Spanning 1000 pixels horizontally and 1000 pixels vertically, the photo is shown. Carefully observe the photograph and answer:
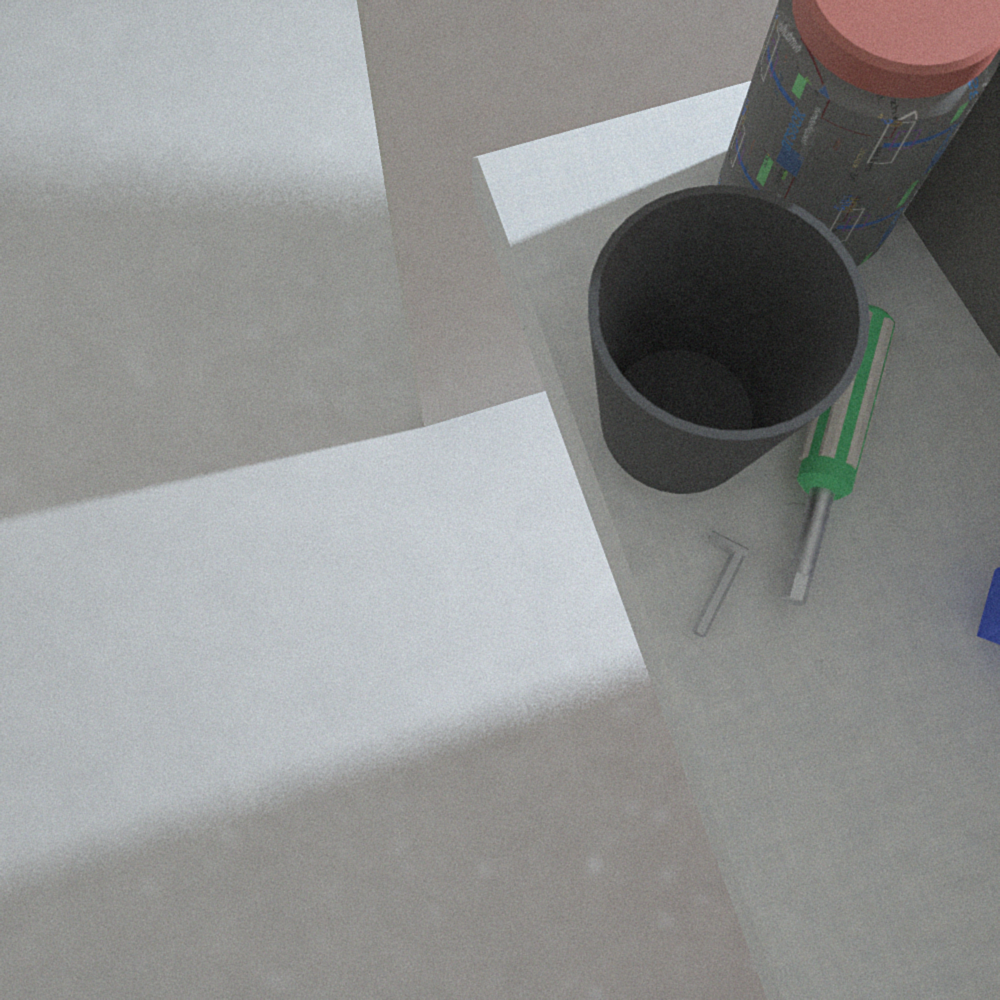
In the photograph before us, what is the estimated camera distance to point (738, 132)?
0.42 m

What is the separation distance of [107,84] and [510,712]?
863 mm

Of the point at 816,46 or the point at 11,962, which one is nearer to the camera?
the point at 816,46

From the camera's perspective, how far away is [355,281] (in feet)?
4.09

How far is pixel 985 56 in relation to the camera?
1.122 ft

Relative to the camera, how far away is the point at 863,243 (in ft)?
1.42

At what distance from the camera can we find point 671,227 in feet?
1.23

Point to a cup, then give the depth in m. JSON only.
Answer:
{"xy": [719, 332], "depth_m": 0.428}

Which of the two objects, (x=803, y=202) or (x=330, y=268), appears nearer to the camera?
(x=803, y=202)

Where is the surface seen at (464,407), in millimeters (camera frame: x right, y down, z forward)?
(-37, -97, 1182)

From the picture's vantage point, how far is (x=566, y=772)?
109.3cm

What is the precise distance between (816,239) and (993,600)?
5.95 inches

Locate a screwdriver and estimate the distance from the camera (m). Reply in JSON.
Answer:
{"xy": [837, 454], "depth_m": 0.414}

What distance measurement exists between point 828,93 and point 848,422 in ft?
0.39

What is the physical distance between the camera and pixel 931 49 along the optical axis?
34.0cm

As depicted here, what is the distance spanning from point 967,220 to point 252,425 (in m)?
0.88

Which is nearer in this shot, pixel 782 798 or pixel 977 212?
pixel 782 798

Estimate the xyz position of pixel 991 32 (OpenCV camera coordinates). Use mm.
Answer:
(149, -141, 342)

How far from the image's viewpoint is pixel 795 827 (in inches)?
15.55
